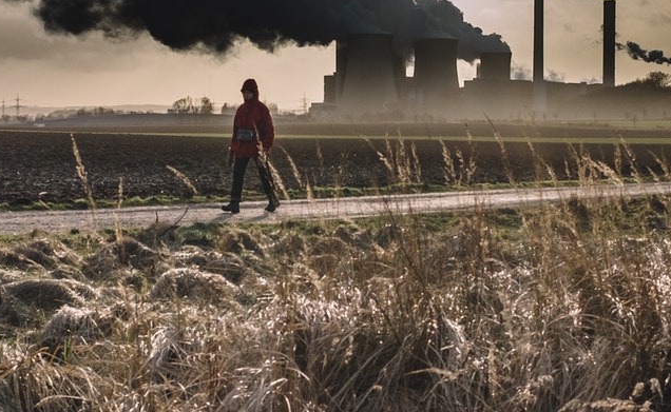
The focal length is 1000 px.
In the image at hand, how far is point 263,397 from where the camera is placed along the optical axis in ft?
19.4

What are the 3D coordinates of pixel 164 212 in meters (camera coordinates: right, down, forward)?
(-2.66, 0.10, 15.51)

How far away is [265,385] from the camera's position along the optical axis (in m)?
5.99

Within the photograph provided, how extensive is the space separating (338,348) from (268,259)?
117 cm

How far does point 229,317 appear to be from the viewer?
23.3 ft

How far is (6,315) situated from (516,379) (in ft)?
14.6

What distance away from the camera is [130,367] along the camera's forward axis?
6171 mm

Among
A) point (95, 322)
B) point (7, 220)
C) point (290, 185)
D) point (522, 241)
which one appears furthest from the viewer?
point (290, 185)

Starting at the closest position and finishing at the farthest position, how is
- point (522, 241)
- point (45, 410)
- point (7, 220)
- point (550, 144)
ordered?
1. point (45, 410)
2. point (522, 241)
3. point (7, 220)
4. point (550, 144)

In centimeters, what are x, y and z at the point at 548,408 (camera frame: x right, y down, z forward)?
(129, 123, 622)

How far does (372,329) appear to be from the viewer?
6491 mm

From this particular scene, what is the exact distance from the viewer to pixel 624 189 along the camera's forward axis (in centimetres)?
798

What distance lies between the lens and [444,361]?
6315mm

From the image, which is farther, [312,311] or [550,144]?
[550,144]

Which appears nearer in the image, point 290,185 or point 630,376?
point 630,376

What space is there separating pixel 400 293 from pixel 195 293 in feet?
8.22

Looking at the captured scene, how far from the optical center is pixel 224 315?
23.6ft

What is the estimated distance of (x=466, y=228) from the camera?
835 cm

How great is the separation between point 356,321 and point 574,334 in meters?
1.46

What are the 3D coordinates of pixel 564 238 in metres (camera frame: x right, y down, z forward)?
(1.78, 0.25, 7.86)

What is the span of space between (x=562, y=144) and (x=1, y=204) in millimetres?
30850

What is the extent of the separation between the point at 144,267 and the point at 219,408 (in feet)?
12.3
